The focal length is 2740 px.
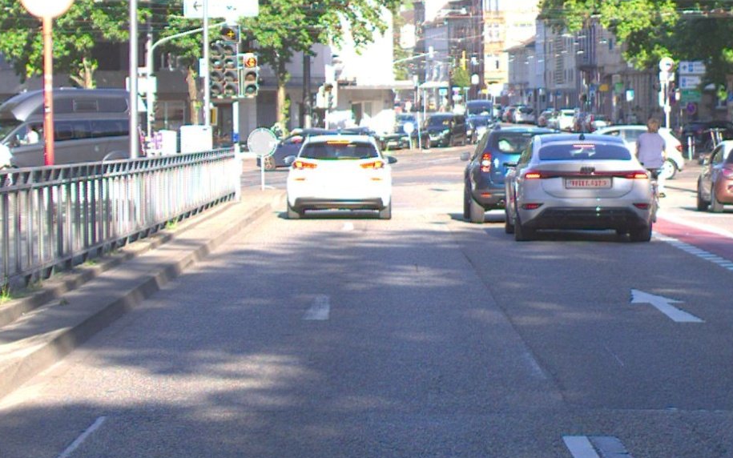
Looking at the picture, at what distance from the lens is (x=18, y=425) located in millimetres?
14473

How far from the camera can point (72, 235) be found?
23904 millimetres

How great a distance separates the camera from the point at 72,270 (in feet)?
78.5

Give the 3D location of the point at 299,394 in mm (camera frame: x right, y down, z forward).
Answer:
(-394, 960, 16064)

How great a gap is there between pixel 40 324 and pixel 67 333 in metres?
1.14

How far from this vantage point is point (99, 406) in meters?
15.4

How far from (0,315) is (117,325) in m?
1.75

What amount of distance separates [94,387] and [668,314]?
27.3 feet

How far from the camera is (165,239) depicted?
3304cm

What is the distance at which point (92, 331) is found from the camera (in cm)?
1920

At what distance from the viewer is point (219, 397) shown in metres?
15.9

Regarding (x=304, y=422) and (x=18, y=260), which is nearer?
(x=304, y=422)

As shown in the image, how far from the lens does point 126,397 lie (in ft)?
52.1

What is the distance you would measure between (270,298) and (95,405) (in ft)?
33.4

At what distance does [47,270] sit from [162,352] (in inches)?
131

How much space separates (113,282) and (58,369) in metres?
8.18

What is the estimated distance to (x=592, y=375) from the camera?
677 inches

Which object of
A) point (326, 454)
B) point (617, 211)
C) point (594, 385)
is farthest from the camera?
point (617, 211)

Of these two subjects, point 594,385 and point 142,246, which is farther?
point 142,246

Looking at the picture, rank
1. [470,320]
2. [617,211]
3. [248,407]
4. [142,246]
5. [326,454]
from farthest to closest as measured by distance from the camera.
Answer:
1. [617,211]
2. [142,246]
3. [470,320]
4. [248,407]
5. [326,454]

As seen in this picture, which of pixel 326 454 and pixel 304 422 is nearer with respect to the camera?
pixel 326 454

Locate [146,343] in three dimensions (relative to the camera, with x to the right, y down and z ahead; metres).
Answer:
(-1.60, 0.83, 20.02)

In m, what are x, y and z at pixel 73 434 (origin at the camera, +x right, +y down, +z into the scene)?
(-1.49, 1.04, 14.01)
